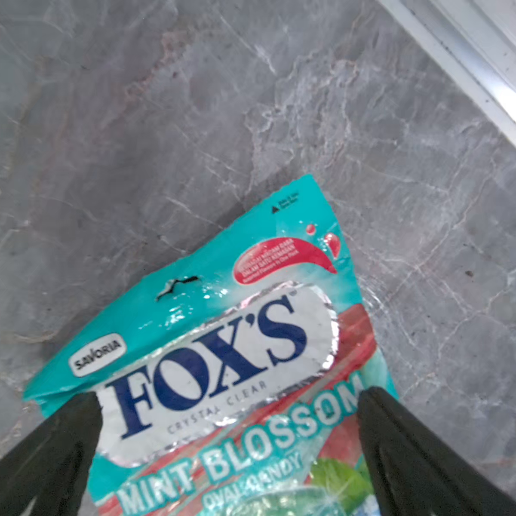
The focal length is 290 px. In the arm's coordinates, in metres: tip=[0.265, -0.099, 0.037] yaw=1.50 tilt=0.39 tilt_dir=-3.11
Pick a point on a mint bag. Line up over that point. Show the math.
Mint bag: at (224, 339)
Where the gripper would land: (230, 404)
Error right in the image ≈ -0.003 m
Error up in the image ≈ 0.020 m
Image right, in the arm's axes = (cos(yaw), sin(yaw)) = (cos(1.50), sin(1.50)) = (0.071, 0.997)
Image up, in the arm's axes = (-sin(yaw), cos(yaw)) = (-0.997, 0.071)
Move = error right × image right + error up × image up = -0.003 × (0.071, 0.997) + 0.020 × (-0.997, 0.071) = (-0.020, -0.002) m
Target = tip + move = (0.265, -0.099) + (-0.020, -0.002) = (0.245, -0.101) m
Distance to move = √((-0.020)² + (-0.002)²) = 0.02010 m
Already lined up (within 0.02 m)? 0.02010 ≥ 0.02, so no
